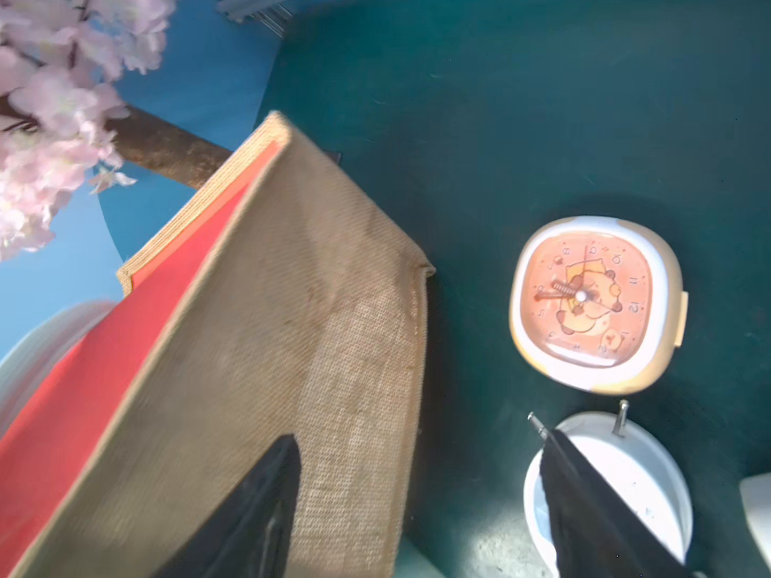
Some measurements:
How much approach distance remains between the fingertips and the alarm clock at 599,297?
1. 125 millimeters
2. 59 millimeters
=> 1
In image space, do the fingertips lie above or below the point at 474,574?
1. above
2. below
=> 1
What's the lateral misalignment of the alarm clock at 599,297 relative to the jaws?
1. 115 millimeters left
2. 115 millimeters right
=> 2
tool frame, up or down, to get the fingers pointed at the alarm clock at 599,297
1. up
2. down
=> 2
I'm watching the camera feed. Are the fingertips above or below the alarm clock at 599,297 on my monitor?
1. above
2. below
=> 2
